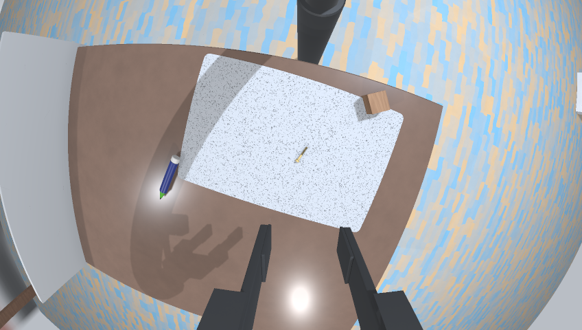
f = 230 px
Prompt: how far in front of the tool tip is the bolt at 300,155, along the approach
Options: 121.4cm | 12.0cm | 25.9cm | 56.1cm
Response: 25.9cm

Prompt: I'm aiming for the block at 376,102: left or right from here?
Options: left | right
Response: right

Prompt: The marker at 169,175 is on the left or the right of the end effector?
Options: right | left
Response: left

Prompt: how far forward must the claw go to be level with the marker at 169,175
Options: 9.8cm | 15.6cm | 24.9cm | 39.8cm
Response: 24.9cm

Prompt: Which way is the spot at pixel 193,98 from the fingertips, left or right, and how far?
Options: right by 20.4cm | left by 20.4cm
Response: left by 20.4cm

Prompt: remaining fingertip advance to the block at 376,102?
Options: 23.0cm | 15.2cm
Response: 23.0cm

